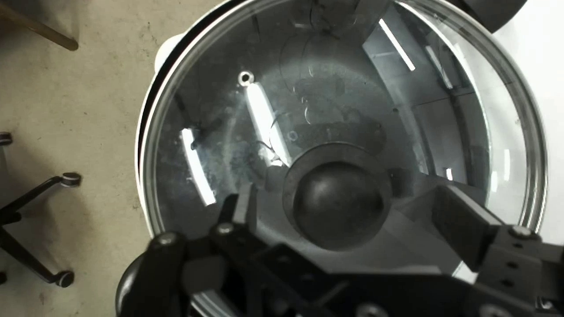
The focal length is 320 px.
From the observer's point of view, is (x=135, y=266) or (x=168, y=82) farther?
(x=135, y=266)

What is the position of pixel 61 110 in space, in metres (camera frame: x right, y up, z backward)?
(-0.938, 0.206, -1.370)

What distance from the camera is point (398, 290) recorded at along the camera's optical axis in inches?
3.53

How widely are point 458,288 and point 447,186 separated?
70mm

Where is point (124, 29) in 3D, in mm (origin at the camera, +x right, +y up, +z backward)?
(-620, 507, -1261)

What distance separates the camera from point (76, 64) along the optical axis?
1333mm

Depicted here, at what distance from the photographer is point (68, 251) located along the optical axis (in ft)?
4.69

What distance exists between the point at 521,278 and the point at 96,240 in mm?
1594

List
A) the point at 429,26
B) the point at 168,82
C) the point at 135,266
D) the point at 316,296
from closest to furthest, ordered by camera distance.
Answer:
the point at 316,296
the point at 429,26
the point at 168,82
the point at 135,266

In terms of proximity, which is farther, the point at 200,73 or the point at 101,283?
the point at 101,283

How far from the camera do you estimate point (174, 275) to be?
0.09 metres

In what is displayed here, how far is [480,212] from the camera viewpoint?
13.1 cm

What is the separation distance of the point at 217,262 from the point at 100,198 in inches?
57.48

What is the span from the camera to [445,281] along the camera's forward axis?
9.4 centimetres

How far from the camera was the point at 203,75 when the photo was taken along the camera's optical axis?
8.37 inches

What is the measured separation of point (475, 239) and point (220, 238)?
0.10 metres

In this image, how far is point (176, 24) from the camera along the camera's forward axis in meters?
1.19
